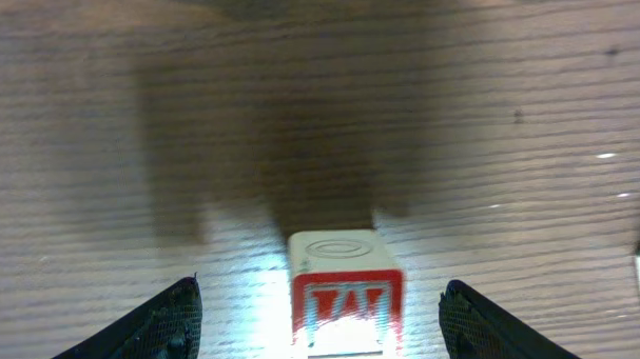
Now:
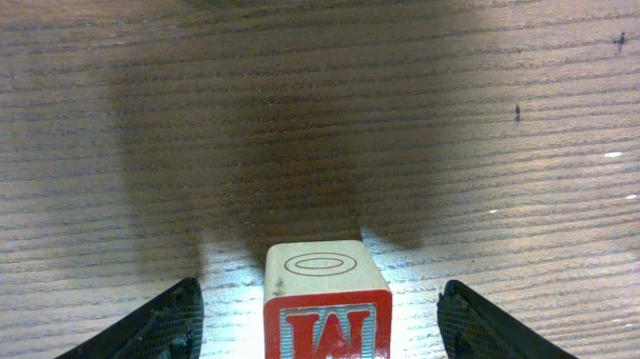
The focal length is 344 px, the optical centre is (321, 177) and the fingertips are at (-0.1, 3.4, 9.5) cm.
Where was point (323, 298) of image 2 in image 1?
[342, 276]
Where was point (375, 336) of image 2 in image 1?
[389, 311]
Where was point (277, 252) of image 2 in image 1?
[300, 238]
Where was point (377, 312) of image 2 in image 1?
[391, 290]
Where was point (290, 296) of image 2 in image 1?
[314, 274]
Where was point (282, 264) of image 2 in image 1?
[304, 249]
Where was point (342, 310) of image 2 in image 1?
[359, 287]
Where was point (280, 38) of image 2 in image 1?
[306, 47]
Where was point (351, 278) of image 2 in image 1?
[367, 260]
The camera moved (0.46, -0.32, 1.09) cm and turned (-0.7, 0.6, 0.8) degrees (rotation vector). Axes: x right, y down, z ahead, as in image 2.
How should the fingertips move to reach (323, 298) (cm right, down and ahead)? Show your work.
Same point in image 1: (342, 276)
Lens distortion: small
Corrected for the turn = (342, 276) rotated by (0.7, -0.6, -0.8) degrees = (340, 271)
Disparity in y = 271 - 298 = -27 px
Pixels from centre = 271 - 177 = 94 px
Depth = (focal length * move down - pixels from centre * move ahead) / disparity = (344 * (-0.32) - 94 * 1.09) / (-27) = (-110.08 - 102.46) / (-27) = -212.54 / (-27) = 7.9 cm
Right of the camera = (x - centre x) * depth / focal length = (323 - 321) * 7.9 / 344 = 0.0 cm
Down from the camera = (y - centre y) * depth / focal length = (298 - 177) * 7.9 / 344 = 2.8 cm
From the fingertips = (right, down, depth) - fingertips = (0.0, 2.8, 7.9) - (-0.1, 3.4, 9.5) = (0.1, -0.6, -1.6) cm
If I closed now, would that point be between the fingertips? maybe
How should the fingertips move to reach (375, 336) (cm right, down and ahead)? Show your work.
Same point in image 1: (389, 311)
Lens distortion: small
Corrected for the turn = (389, 311) rotated by (0.7, -0.6, -0.8) degrees = (387, 305)
Disparity in y = 305 - 336 = -31 px
Pixels from centre = 305 - 177 = 128 px
Depth = (focal length * move down - pixels from centre * move ahead) / disparity = (344 * (-0.32) - 128 * 1.09) / (-31) = (-110.08 - 139.52) / (-31) = -249.6 / (-31) = 8.1 cm
Right of the camera = (x - centre x) * depth / focal length = (375 - 321) * 8.1 / 344 = 1.3 cm
Down from the camera = (y - centre y) * depth / focal length = (336 - 177) * 8.1 / 344 = 3.7 cm
From the fingertips = (right, down, depth) - fingertips = (1.3, 3.7, 8.1) - (-0.1, 3.4, 9.5) = (1.4, 0.3, -1.4) cm
If I closed now, would that point be between the fingertips? yes
